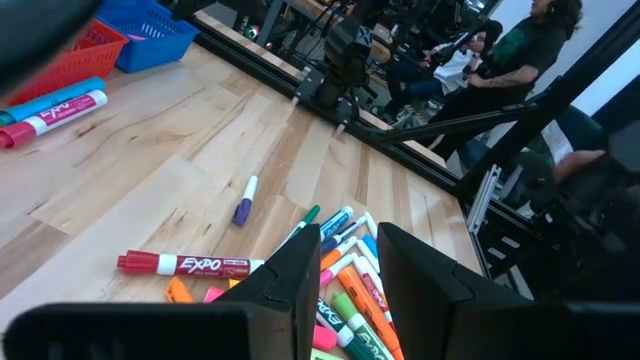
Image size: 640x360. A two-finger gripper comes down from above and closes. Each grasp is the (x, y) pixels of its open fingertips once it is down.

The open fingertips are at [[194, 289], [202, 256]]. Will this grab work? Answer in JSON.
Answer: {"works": true}

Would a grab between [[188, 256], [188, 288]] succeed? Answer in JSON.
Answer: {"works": true}

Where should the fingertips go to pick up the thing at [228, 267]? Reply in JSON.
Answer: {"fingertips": [[189, 290], [190, 254]]}

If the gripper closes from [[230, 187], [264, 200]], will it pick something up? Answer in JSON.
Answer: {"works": true}

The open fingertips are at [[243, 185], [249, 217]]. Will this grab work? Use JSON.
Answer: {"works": false, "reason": "too_narrow"}

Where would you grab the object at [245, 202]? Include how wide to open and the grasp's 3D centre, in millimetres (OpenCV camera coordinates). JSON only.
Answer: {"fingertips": [[232, 195], [259, 205]], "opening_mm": 33, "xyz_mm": [-89, 21, 380]}

